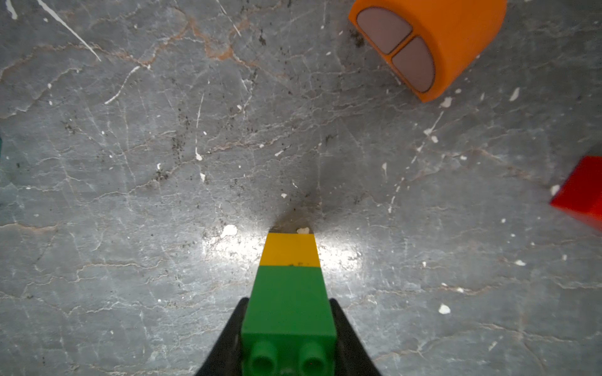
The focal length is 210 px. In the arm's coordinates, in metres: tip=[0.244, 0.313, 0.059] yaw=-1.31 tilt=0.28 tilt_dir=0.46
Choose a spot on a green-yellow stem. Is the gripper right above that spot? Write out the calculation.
Green-yellow stem: at (290, 260)
Where the gripper would land: (291, 308)
Error right in the image ~ -0.002 m
Error up in the image ~ 0.013 m
Image right, in the arm's axes = (cos(yaw), sin(yaw)) = (cos(-1.31), sin(-1.31)) = (0.258, -0.966)
Image up, in the arm's axes = (-sin(yaw), cos(yaw)) = (0.966, 0.258)
Move = error right * image right + error up * image up = -0.002 * (0.258, -0.966) + 0.013 * (0.966, 0.258) = (0.012, 0.005) m
Goal = tip + move = (0.244, 0.313) + (0.012, 0.005) = (0.256, 0.318) m
Length of the move = sqrt(0.012**2 + 0.005**2) = 0.013 m
Lined up (within 0.02 m)? 0.013 < 0.02, so yes
